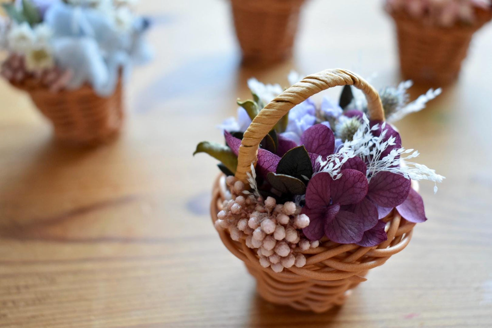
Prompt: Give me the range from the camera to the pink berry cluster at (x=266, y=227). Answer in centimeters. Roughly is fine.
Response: 15

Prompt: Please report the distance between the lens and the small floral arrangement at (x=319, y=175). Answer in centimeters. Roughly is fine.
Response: 15

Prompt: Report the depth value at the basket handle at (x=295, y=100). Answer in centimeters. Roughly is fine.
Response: 15

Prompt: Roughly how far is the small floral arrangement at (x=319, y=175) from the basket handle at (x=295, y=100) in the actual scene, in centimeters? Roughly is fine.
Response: 2

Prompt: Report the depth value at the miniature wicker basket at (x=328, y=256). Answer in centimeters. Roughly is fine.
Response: 15

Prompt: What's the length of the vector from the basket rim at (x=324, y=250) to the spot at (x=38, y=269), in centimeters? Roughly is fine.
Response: 11

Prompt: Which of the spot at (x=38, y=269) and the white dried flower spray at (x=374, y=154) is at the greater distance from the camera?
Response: spot at (x=38, y=269)

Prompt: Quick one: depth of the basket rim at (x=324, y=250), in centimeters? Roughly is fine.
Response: 16

